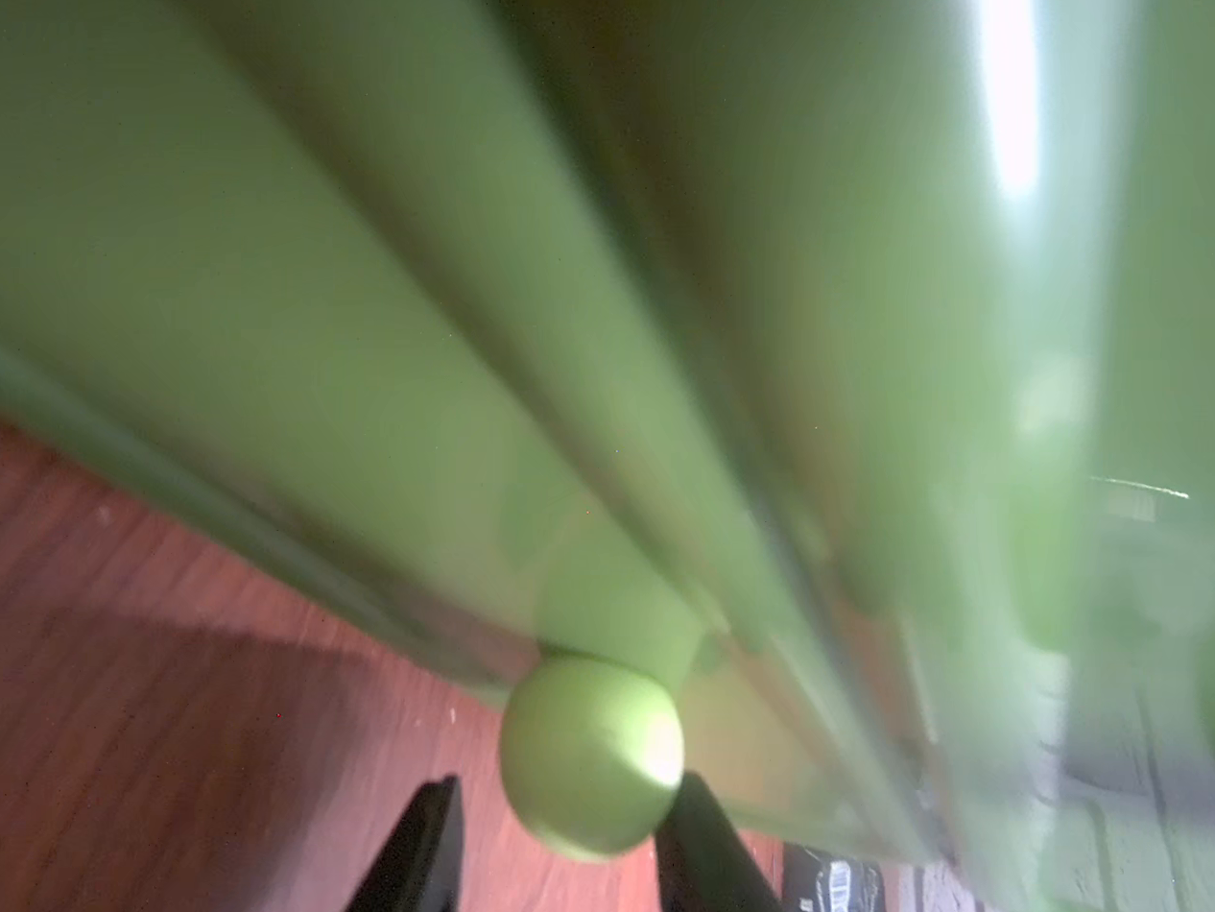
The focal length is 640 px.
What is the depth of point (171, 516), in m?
0.075
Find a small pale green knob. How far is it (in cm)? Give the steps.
Position in the image: (588, 719)
Endpoints: (501, 730), (677, 789)
Apparent span = √((677 − 501)² + (789 − 730)²) = 186 px
Actual span ≈ 2.3 cm
Distance = focal length × actual span ÷ apparent span = 640 × 2.3 ÷ 186 = 7.9 cm
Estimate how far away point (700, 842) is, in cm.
7.6
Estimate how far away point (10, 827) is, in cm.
6.6
